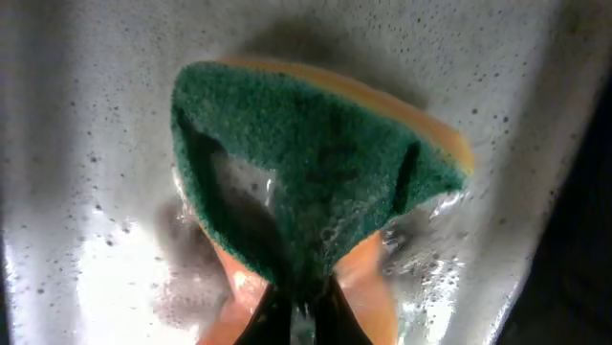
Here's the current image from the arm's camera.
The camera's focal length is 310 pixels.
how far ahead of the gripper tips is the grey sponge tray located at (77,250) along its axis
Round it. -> 1 cm.
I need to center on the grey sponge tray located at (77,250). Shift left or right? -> Left.
